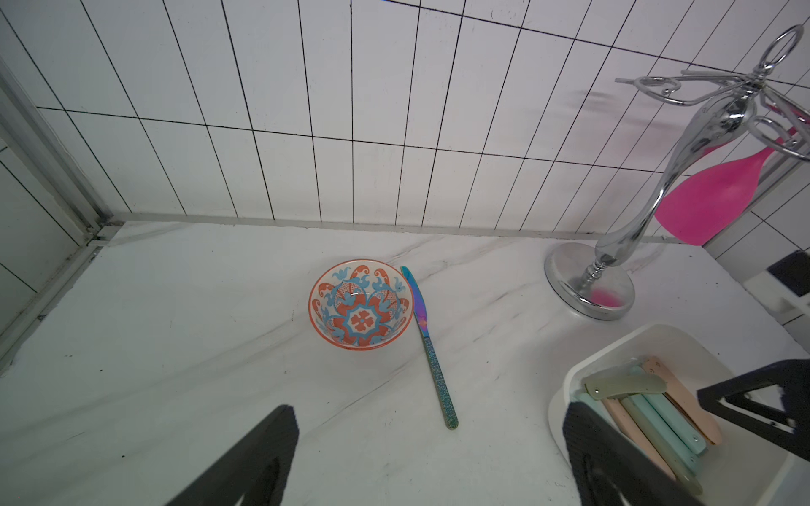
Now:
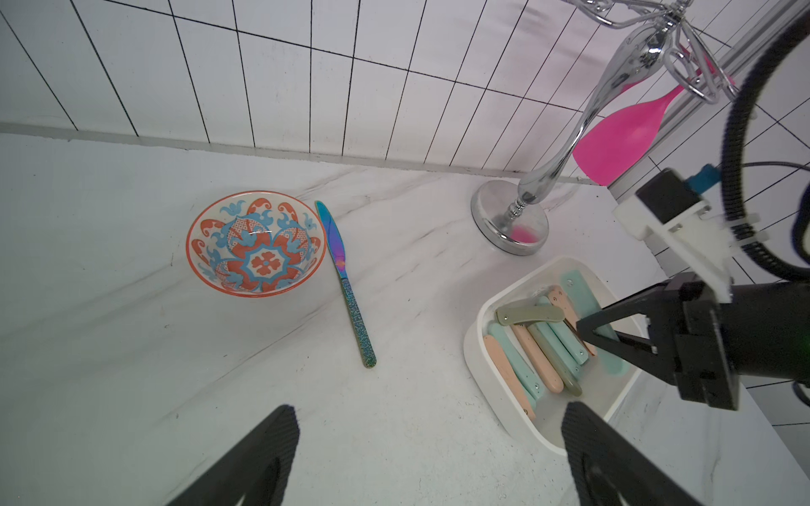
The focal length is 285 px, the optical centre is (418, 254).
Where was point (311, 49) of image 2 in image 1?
[404, 147]
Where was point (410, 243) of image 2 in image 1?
[486, 306]
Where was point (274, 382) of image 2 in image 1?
[367, 432]
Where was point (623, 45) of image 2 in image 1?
[699, 114]
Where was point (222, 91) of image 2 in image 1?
[335, 183]
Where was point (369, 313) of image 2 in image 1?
[450, 373]
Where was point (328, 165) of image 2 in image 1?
[410, 235]
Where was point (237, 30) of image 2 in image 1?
[352, 140]
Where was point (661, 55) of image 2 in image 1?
[744, 120]
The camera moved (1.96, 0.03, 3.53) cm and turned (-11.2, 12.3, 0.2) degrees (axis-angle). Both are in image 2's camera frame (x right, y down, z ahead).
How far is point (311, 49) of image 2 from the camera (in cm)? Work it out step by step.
Match in image 1: (404, 147)
Lens distortion: small, but non-square pixels can throw off triangulation
Estimated depth ~ 35.3 cm
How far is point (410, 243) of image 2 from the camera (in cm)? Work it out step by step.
Match in image 1: (486, 306)
Lens distortion: small
With the camera's turn undone = (486, 306) rotated by (11.2, -12.3, -0.2) degrees = (423, 249)
Shift in x = 423 - 410 = 13 px
Pixels from centre = 423 - 418 = 5 px
Depth = (focal length * move right - pixels from centre * move ahead) / shift = (285 * 1.96 - 5 * 3.53) / 13 = (558.6 - 17.65) / 13 = 540.95 / 13 = 41.6 cm
